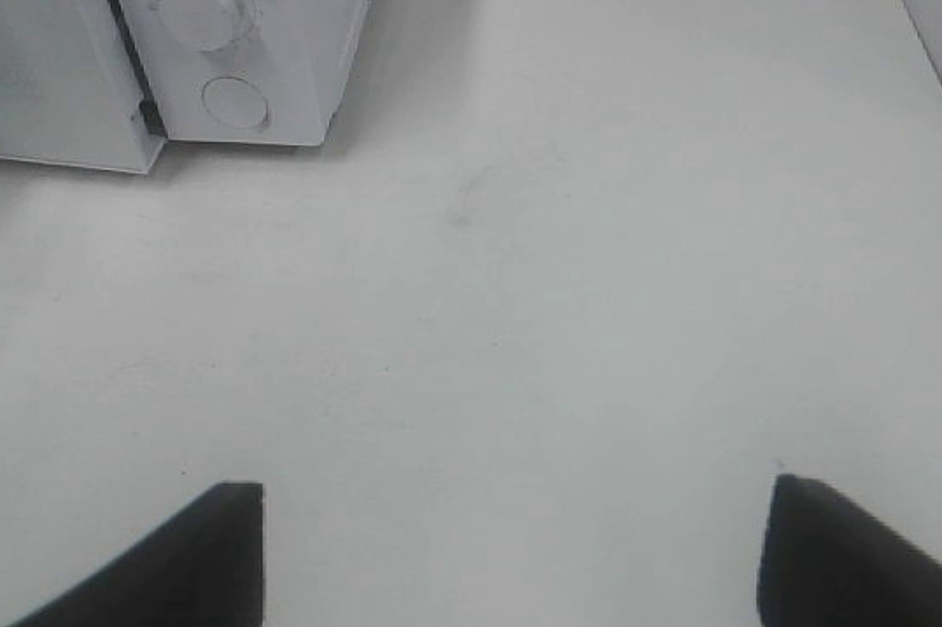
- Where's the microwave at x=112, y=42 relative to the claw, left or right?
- Left
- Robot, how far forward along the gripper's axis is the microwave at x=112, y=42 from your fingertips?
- 393mm
